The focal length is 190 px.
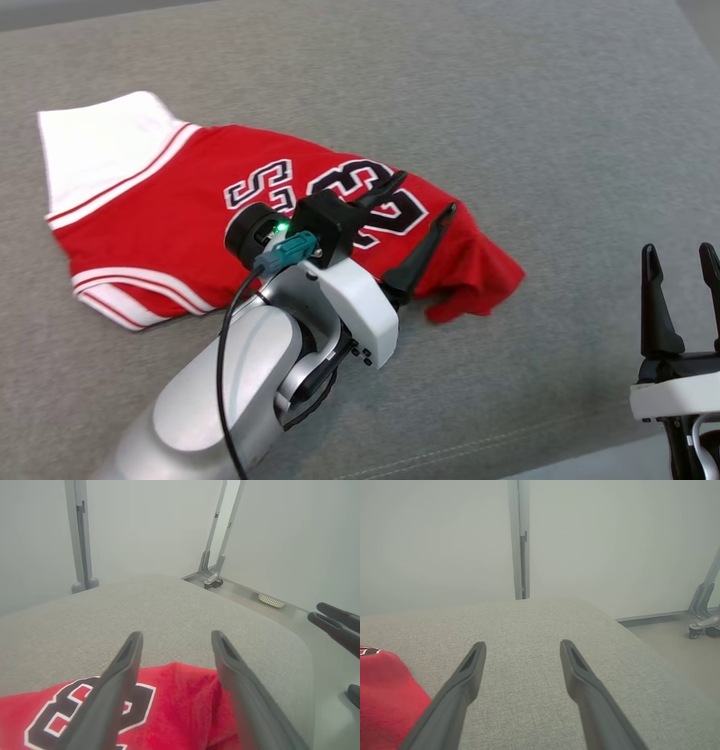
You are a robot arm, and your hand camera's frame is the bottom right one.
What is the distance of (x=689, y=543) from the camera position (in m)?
0.941

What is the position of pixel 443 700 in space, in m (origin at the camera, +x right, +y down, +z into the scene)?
(-0.037, 0.032, 0.064)

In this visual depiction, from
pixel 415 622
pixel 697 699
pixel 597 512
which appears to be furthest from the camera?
pixel 597 512

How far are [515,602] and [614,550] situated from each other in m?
0.585

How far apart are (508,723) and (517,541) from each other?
2.188ft

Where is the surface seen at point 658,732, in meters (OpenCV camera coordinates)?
(0.127, 0.125, 0.198)

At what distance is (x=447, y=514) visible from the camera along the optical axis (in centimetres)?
61.8

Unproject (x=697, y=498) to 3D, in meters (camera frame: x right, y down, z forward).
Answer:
(0.655, -0.486, 0.847)

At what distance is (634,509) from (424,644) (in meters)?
0.887

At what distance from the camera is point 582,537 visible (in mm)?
788

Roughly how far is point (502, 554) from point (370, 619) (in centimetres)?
48.7

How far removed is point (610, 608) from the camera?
0.999 meters

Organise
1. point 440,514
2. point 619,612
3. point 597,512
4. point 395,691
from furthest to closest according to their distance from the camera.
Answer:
1. point 619,612
2. point 597,512
3. point 440,514
4. point 395,691

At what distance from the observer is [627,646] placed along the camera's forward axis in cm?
33.2

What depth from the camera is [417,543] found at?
0.625 metres

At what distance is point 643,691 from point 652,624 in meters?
1.056

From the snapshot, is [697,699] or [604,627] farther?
[604,627]

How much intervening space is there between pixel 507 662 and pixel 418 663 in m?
0.131

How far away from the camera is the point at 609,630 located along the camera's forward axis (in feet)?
1.232

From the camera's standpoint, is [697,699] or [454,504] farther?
[454,504]

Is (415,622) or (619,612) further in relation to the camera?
(619,612)

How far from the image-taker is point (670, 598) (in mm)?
1080

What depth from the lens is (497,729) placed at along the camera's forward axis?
0.184 meters
